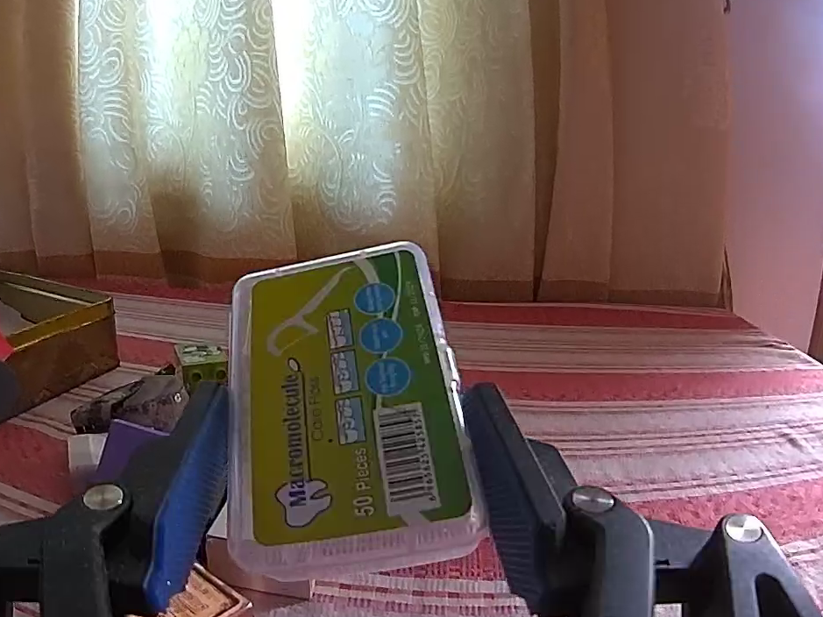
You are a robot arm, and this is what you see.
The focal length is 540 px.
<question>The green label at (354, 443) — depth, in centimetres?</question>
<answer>Somewhere near 10.2 centimetres.</answer>
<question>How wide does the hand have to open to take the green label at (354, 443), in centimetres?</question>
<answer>The green label at (354, 443): about 4.2 centimetres.</answer>
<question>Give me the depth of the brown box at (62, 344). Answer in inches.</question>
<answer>Somewhere near 12.6 inches.</answer>
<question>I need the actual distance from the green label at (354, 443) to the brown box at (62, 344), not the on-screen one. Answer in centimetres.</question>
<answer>Around 29.0 centimetres, point to point.</answer>
